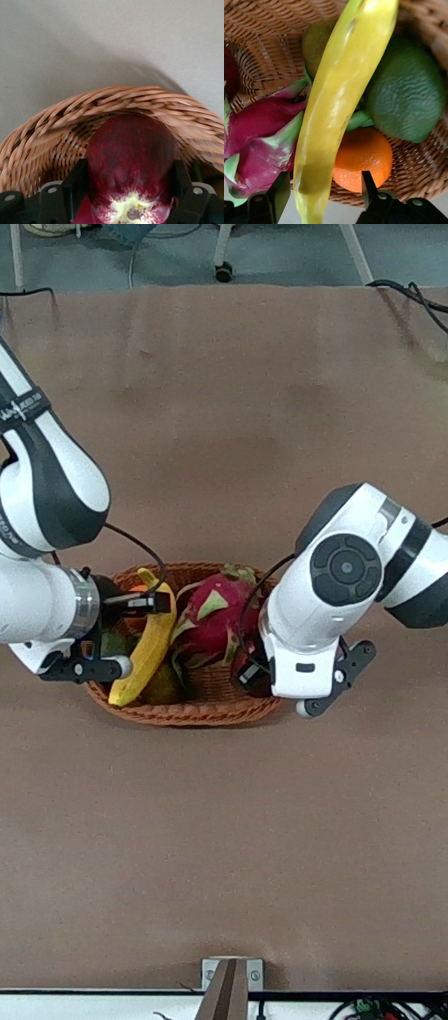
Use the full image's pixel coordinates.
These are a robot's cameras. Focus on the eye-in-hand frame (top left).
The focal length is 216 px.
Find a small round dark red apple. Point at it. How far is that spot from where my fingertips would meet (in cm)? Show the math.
Where the fingertips would meet: pixel (130, 177), depth ≈ 16.4 cm
Small round dark red apple: pixel (131, 168), depth ≈ 12.6 cm
Ahead = object depth - fingertip depth = 12.6 - 16.4 = -3.8 cm
Right of the fingertips ≈ 0.3 cm
Down from the fingertips ≈ -2.0 cm
Distance = sqrt(ahead^2 + right^2 + down^2) = sqrt((-3.8)^2 + 0.3^2 + (-2.0)^2) = 4.3 cm
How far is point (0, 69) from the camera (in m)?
0.21
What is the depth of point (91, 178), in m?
0.13
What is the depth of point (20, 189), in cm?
19.6
